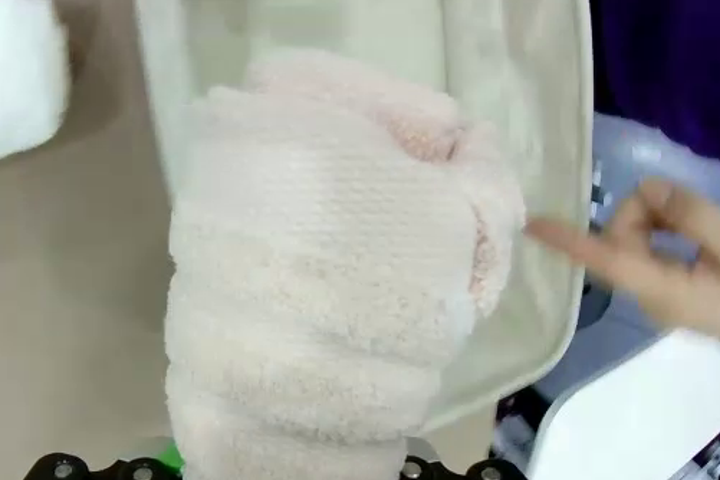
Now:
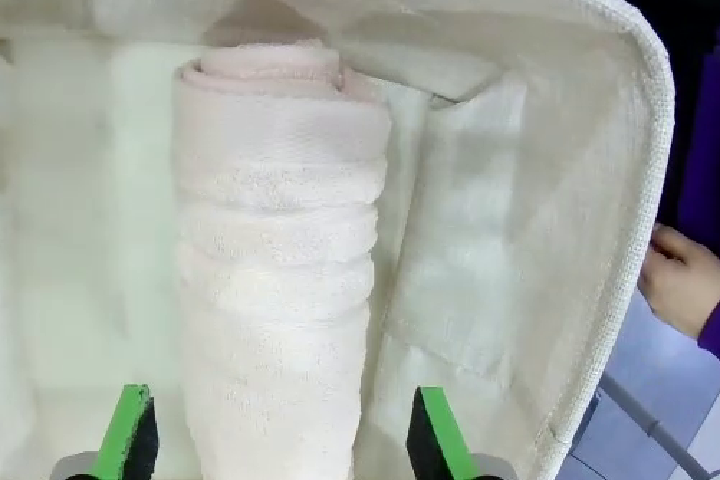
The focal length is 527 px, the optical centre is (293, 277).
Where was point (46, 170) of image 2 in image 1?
[212, 84]
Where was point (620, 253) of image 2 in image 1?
[579, 44]
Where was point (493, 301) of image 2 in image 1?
[516, 103]
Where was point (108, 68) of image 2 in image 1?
[242, 9]
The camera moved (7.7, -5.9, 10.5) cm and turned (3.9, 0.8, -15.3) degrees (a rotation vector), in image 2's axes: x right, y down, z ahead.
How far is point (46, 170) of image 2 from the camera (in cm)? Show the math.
Same point in image 1: (212, 84)
Lens distortion: too large to triangulate
Depth by eye ≈ 19.4 cm
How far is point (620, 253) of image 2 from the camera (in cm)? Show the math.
Same point in image 1: (579, 44)
Lens distortion: too large to triangulate
Depth by eye ≈ 14.5 cm
